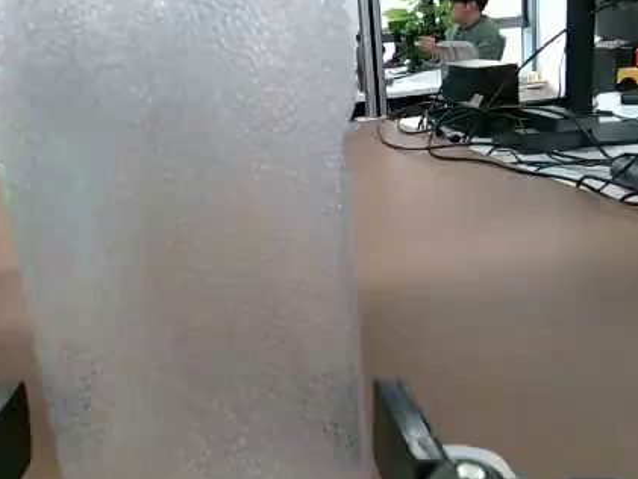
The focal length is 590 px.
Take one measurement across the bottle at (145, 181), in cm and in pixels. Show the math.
Physical span ≈ 7.3 cm
Endpoints: (3, 188), (345, 173)
Span in the image = √((345 − 3)² + (188 − 173)²) = 342 px
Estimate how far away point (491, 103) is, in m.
0.985
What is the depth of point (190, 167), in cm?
11.2
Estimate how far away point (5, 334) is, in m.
0.455
